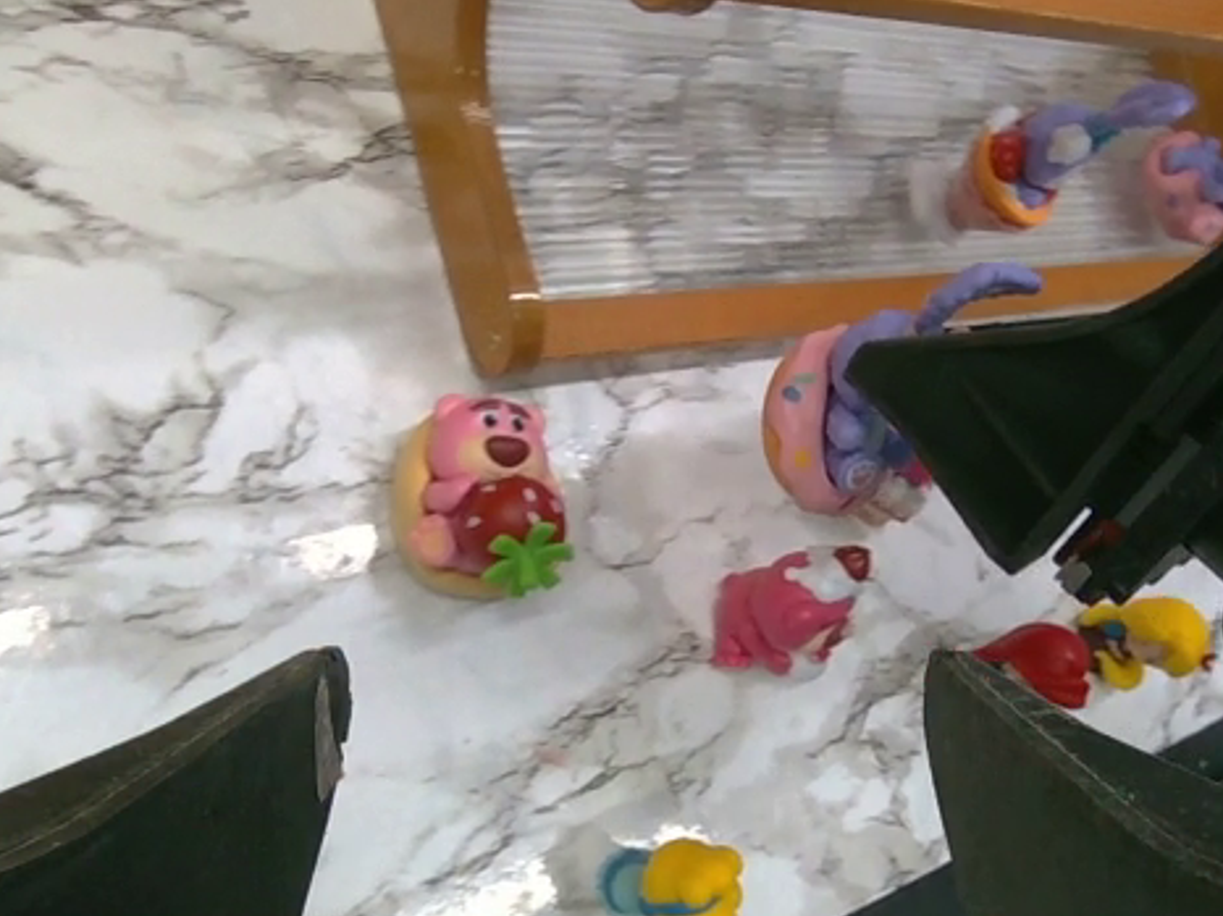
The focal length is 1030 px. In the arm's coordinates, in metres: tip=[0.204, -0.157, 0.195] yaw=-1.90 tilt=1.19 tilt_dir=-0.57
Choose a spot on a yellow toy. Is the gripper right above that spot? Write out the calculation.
Yellow toy: at (683, 885)
Going straight down, the gripper lands at: (337, 747)
Gap right in the image ≈ 0.092 m
Gap up in the image ≈ -0.039 m
Image right, in the arm's axes = (cos(yaw), sin(yaw)) = (cos(-1.90), sin(-1.90)) = (-0.323, -0.946)
Image up, in the arm's axes = (-sin(yaw), cos(yaw)) = (0.946, -0.323)
Move = gap right · image right + gap up · image up = 0.092 · (-0.323, -0.946) + (-0.039) · (0.946, -0.323) = (-0.067, -0.074) m
New position = tip + move = (0.204, -0.157) + (-0.067, -0.074) = (0.137, -0.231) m
Length of the move = √((-0.067)² + (-0.074)²) = 0.100 m
Lined up (within 0.02 m)? 0.100 ≥ 0.02, so no
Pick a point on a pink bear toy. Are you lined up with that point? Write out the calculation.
Pink bear toy: at (486, 497)
Going straight down, the gripper lands at: (337, 747)
Gap right in the image ≈ 0.025 m
Gap up in the image ≈ 0.068 m
Image right, in the arm's axes = (cos(yaw), sin(yaw)) = (cos(-1.90), sin(-1.90)) = (-0.323, -0.946)
Image up, in the arm's axes = (-sin(yaw), cos(yaw)) = (0.946, -0.323)
Move = gap right · image right + gap up · image up = 0.025 · (-0.323, -0.946) + 0.068 · (0.946, -0.323) = (0.056, -0.046) m
New position = tip + move = (0.204, -0.157) + (0.056, -0.046) = (0.260, -0.203) m
Length of the move = √(0.056² + (-0.046)²) = 0.072 m
Lined up (within 0.02 m)? 0.072 ≥ 0.02, so no
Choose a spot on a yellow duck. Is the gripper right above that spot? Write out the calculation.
Yellow duck: at (1156, 633)
Going straight down, the gripper lands at: (337, 747)
Gap right in the image ≈ 0.334 m
Gap up in the image ≈ 0.056 m
Image right, in the arm's axes = (cos(yaw), sin(yaw)) = (cos(-1.90), sin(-1.90)) = (-0.323, -0.946)
Image up, in the arm's axes = (-sin(yaw), cos(yaw)) = (0.946, -0.323)
Move = gap right · image right + gap up · image up = 0.334 · (-0.323, -0.946) + 0.056 · (0.946, -0.323) = (-0.055, -0.334) m
New position = tip + move = (0.204, -0.157) + (-0.055, -0.334) = (0.149, -0.491) m
Length of the move = √((-0.055)² + (-0.334)²) = 0.338 m
Lined up (within 0.02 m)? 0.338 ≥ 0.02, so no
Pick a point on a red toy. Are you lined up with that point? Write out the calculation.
Red toy: at (1043, 662)
Going straight down, the gripper lands at: (337, 747)
Gap right in the image ≈ 0.260 m
Gap up in the image ≈ 0.038 m
Image right, in the arm's axes = (cos(yaw), sin(yaw)) = (cos(-1.90), sin(-1.90)) = (-0.323, -0.946)
Image up, in the arm's axes = (-sin(yaw), cos(yaw)) = (0.946, -0.323)
Move = gap right · image right + gap up · image up = 0.260 · (-0.323, -0.946) + 0.038 · (0.946, -0.323) = (-0.048, -0.258) m
New position = tip + move = (0.204, -0.157) + (-0.048, -0.258) = (0.156, -0.415) m
Length of the move = √((-0.048)² + (-0.258)²) = 0.262 m
Lined up (within 0.02 m)? 0.262 ≥ 0.02, so no
